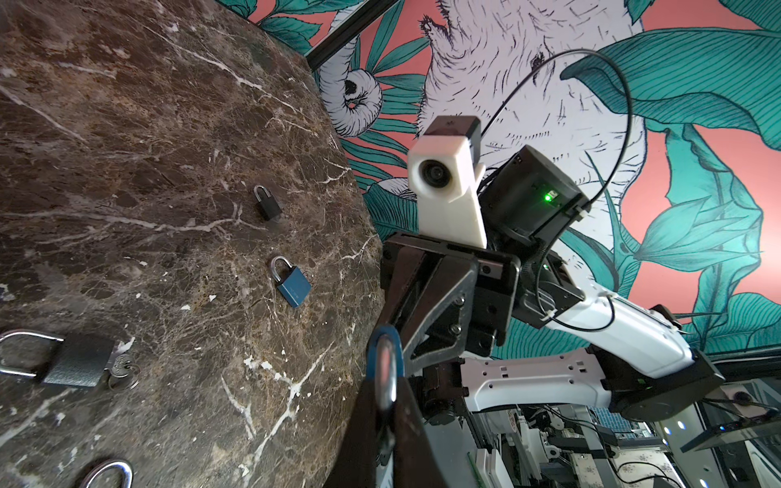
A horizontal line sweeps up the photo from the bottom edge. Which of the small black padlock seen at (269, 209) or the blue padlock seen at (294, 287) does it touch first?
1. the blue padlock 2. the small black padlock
1
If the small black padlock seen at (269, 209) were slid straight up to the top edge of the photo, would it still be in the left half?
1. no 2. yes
2
